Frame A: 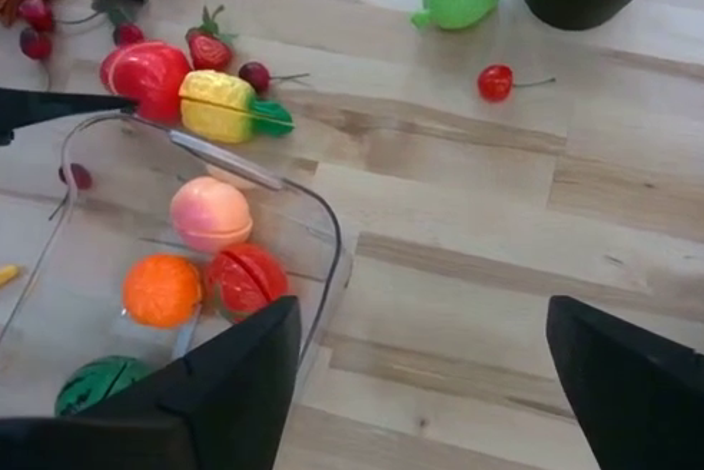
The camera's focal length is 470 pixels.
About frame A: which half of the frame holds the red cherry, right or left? Right
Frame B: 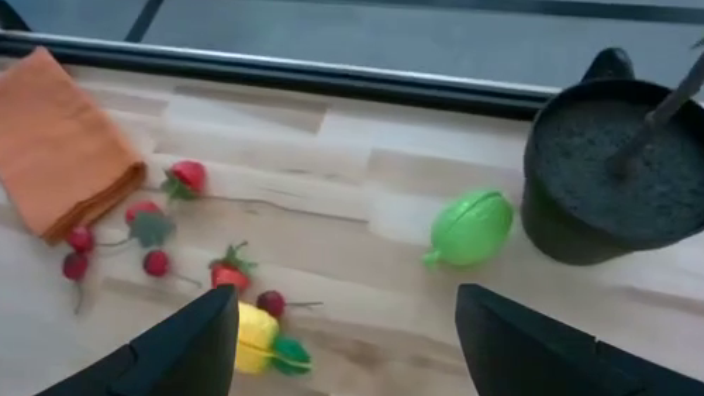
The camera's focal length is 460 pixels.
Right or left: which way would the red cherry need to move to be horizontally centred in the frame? Right
